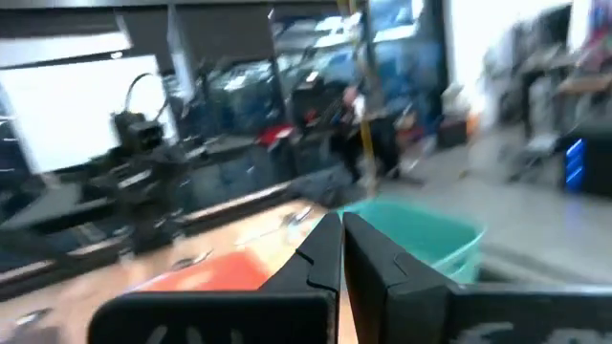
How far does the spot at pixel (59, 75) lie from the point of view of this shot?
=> about 242 centimeters
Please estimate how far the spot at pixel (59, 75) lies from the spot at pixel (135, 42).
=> about 64 centimeters
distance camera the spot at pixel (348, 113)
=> about 271 centimeters
